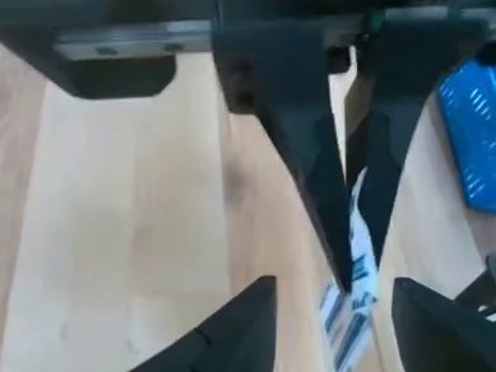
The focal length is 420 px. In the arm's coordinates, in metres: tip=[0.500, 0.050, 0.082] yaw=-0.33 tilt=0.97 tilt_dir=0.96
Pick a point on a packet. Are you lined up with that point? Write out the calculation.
Packet: at (356, 293)
Where the gripper would land if it went straight down: (241, 365)
Error right in the image ≈ 0.009 m
Error up in the image ≈ 0.003 m
Image right, in the arm's axes = (cos(yaw), sin(yaw)) = (cos(-0.33), sin(-0.33)) = (0.946, -0.324)
Image up, in the arm's axes = (-sin(yaw), cos(yaw)) = (0.324, 0.946)
Move = error right × image right + error up × image up = 0.009 × (0.946, -0.324) + 0.003 × (0.324, 0.946) = (0.009, 0.000) m
Target = tip + move = (0.500, 0.050) + (0.009, 0.000) = (0.509, 0.050) m
Distance to move = √(0.009² + 0.000²) = 0.009 m
Lined up (within 0.02 m)? 0.009 < 0.02, so yes
